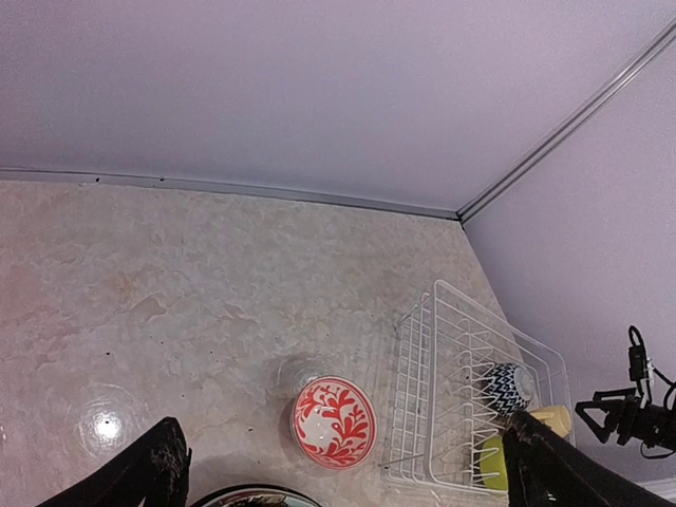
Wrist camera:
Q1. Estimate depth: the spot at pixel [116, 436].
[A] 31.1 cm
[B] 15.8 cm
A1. [A] 31.1 cm

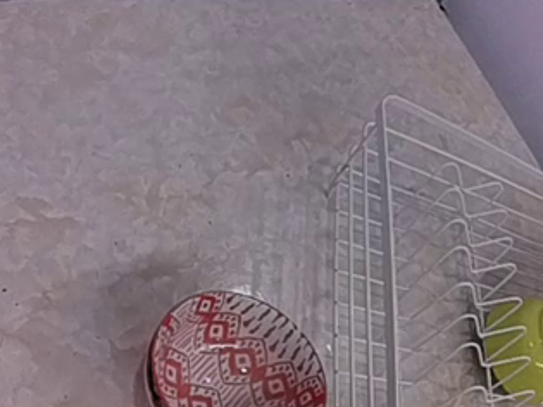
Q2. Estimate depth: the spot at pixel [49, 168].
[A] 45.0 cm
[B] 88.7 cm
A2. [A] 45.0 cm

